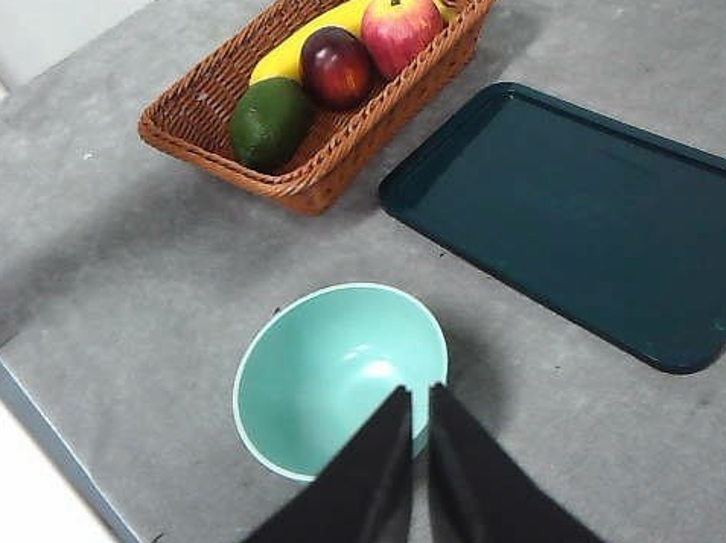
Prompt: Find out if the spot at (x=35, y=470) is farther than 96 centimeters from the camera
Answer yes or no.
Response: no

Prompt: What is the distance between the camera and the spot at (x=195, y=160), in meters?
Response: roughly 0.527 meters

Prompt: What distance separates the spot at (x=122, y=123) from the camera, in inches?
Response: roughly 27.0 inches

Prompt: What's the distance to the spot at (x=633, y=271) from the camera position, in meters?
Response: roughly 0.424 meters

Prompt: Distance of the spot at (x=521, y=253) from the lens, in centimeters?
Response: roughly 45.8 centimeters

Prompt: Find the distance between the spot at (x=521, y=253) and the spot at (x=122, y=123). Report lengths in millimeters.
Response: roughly 430 millimeters

